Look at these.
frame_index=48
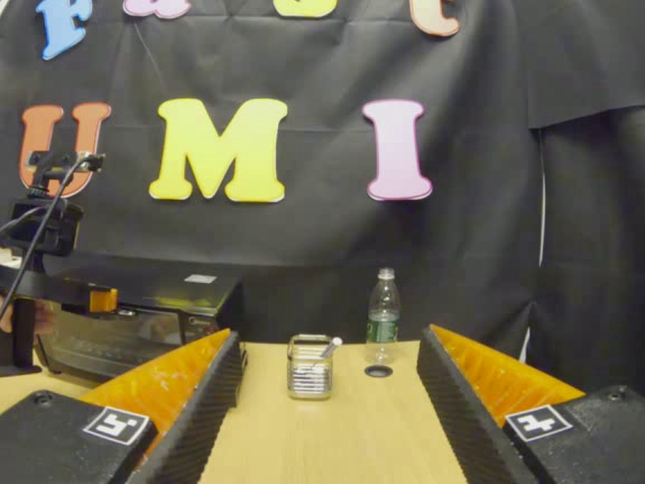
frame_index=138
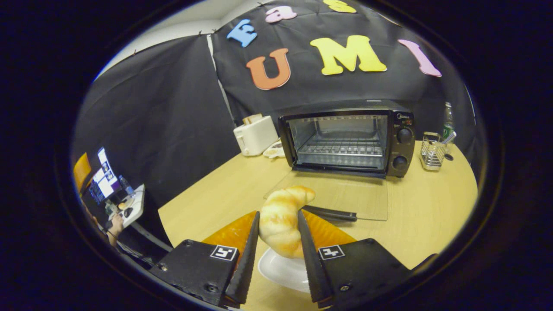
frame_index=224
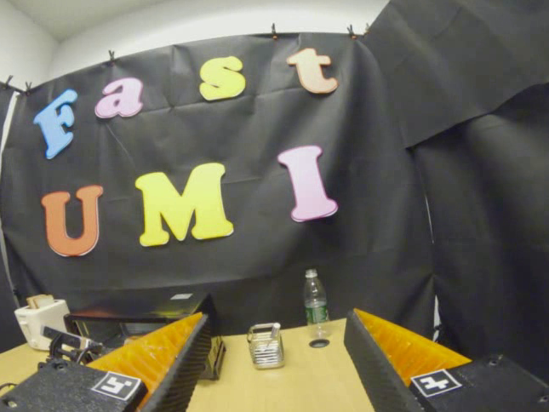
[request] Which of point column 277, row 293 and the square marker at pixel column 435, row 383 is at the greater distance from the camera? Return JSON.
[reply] {"value": "point column 277, row 293"}
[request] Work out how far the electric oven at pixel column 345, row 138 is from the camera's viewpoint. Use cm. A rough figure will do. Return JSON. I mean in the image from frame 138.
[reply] {"value_cm": 49}
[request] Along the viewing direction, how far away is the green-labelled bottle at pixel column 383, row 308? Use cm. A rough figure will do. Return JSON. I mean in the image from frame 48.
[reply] {"value_cm": 70}
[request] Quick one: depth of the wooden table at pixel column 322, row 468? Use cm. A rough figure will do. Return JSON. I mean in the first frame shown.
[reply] {"value_cm": 38}
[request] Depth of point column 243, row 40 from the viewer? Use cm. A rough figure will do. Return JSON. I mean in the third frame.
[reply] {"value_cm": 117}
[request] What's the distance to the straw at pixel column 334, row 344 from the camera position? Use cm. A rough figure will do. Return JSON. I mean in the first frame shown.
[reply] {"value_cm": 57}
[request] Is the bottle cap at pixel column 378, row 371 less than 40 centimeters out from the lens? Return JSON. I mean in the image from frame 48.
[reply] {"value": false}
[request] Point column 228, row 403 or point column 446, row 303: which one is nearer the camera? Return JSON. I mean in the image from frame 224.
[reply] {"value": "point column 228, row 403"}
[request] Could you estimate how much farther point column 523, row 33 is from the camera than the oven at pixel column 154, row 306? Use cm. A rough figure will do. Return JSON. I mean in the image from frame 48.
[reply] {"value_cm": 43}
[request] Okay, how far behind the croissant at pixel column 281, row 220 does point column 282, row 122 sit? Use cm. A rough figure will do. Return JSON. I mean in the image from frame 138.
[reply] {"value_cm": 24}
